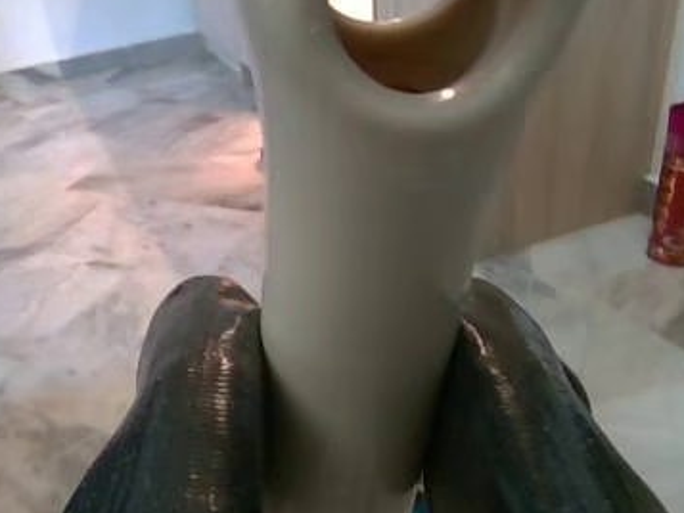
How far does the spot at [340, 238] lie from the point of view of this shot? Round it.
~0.07 m.
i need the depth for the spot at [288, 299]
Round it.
~0.08 m.
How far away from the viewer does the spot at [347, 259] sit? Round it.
~0.07 m.
